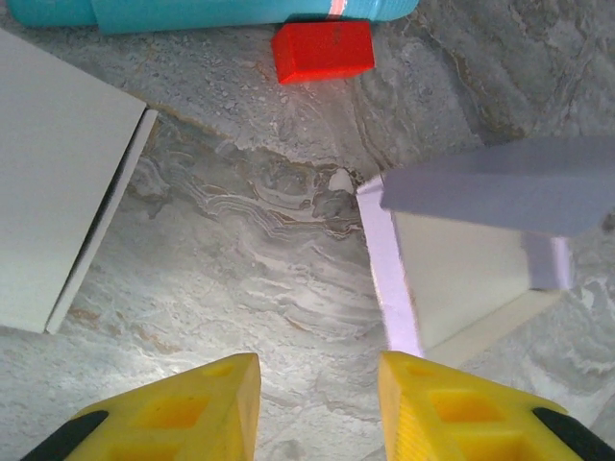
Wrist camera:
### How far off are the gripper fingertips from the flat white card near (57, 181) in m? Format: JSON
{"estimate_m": 0.166}

